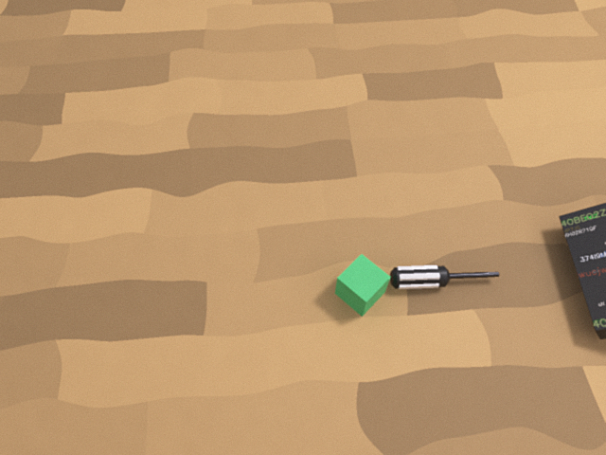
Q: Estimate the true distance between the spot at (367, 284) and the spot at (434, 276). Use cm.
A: 6.2
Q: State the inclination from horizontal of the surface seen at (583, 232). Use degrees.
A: 36
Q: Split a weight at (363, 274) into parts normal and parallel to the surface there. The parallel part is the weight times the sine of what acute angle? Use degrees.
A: 0
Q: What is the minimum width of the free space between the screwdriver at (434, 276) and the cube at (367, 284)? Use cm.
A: 0.6
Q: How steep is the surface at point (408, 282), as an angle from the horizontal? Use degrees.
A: 52
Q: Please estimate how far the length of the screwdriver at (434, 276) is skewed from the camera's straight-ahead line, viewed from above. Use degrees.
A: 87
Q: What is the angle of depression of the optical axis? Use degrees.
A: 58
